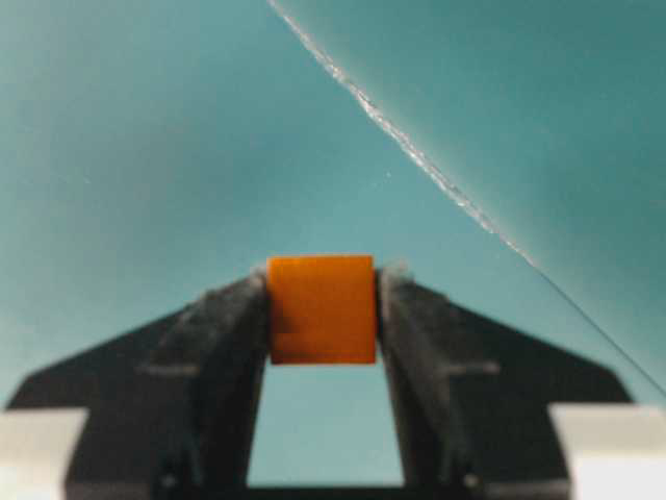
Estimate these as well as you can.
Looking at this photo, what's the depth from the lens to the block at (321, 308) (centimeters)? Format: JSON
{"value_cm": 14}

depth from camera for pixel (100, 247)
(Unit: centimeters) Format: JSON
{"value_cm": 31}

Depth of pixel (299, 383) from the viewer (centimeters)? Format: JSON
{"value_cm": 30}

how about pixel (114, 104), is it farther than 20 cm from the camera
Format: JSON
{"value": true}

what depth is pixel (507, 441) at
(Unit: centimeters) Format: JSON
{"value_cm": 8}

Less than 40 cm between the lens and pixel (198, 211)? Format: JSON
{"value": true}

